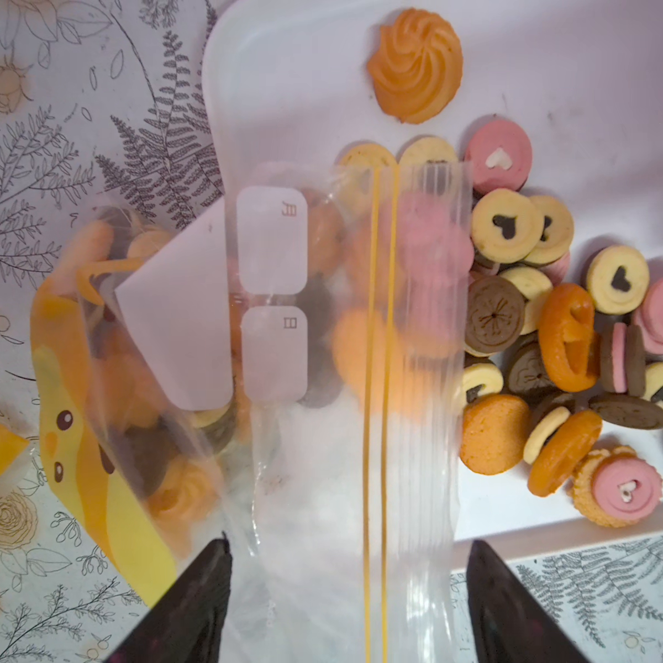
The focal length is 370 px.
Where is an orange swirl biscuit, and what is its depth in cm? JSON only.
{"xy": [415, 65], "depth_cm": 16.1}
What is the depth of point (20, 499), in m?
0.206
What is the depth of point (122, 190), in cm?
18.2
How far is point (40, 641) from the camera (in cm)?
21.8
